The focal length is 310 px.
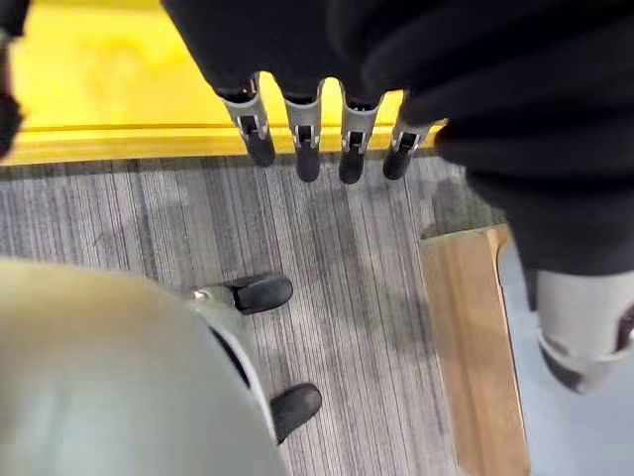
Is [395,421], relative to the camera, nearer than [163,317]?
No

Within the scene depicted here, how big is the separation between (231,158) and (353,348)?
43.1 centimetres

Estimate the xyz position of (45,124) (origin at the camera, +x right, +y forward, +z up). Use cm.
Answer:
(-30.3, 33.3, 14.3)

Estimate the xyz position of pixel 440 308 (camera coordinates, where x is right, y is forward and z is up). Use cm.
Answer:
(25.0, 67.1, -11.4)

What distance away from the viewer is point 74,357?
10.7 centimetres

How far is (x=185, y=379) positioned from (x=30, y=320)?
5.7 centimetres

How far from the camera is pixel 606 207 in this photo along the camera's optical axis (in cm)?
6.4

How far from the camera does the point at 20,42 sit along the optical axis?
0.332m

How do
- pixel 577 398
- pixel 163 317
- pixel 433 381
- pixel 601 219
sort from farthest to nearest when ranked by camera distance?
pixel 433 381, pixel 577 398, pixel 163 317, pixel 601 219

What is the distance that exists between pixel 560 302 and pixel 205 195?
1.837 ft

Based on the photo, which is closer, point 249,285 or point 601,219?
point 601,219

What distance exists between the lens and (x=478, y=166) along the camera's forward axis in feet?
0.241

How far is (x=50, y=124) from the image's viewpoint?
33.5 centimetres

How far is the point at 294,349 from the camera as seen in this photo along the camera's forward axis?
0.569 meters

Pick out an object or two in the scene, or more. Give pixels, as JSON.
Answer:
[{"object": "wooden board", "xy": [476, 337]}]

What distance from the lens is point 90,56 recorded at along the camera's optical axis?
354 mm

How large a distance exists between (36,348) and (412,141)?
17.4 centimetres

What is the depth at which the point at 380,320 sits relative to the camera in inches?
24.69
